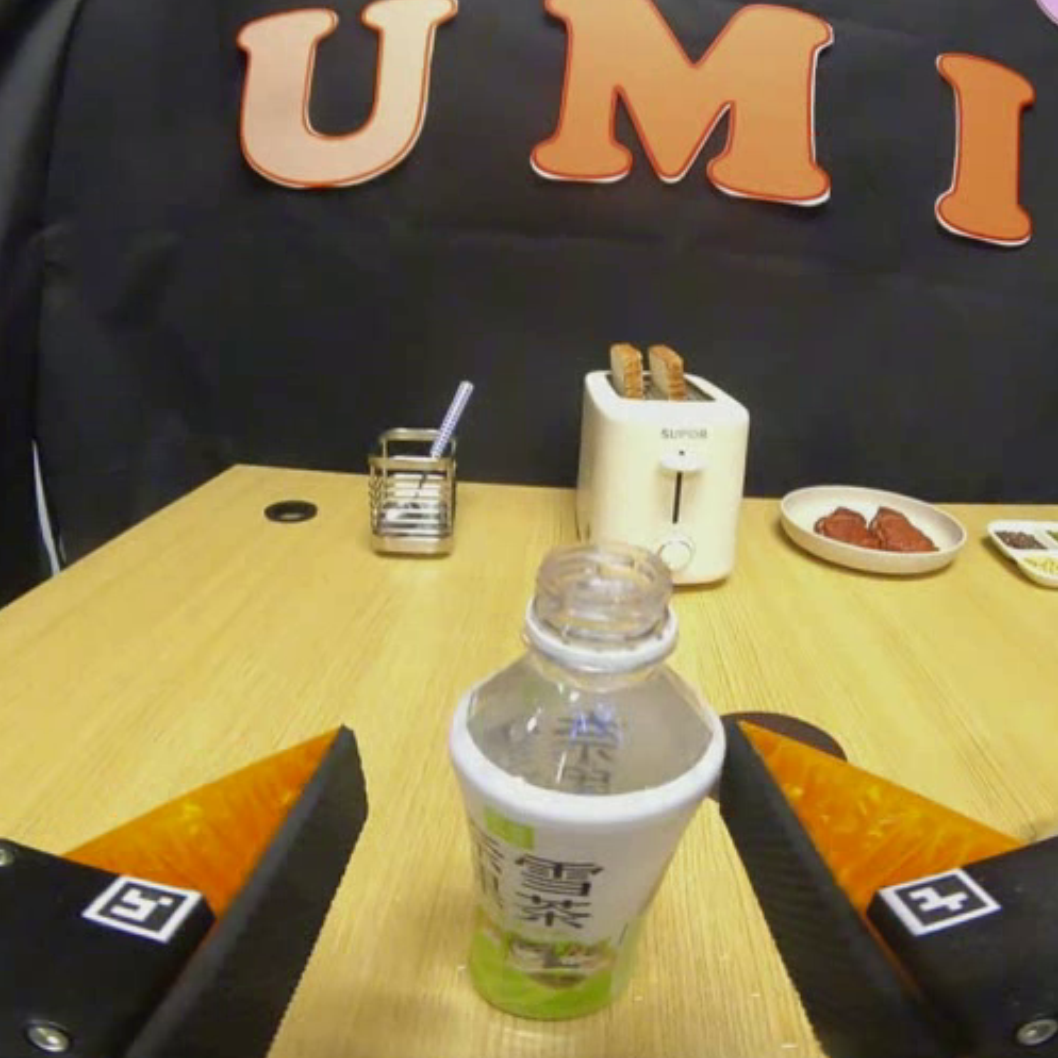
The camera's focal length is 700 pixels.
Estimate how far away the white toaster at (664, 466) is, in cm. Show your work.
Actual size ≈ 12.9 cm
Edges: (580, 458), (743, 475)
Apparent size = √((743 - 580)² + (475 - 458)²) = 164 px
Depth = focal length × actual size / apparent size = 700 × 12.9 / 164 = 55.1 cm
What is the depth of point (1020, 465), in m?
0.831
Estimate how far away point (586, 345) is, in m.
0.794
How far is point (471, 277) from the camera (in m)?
0.779
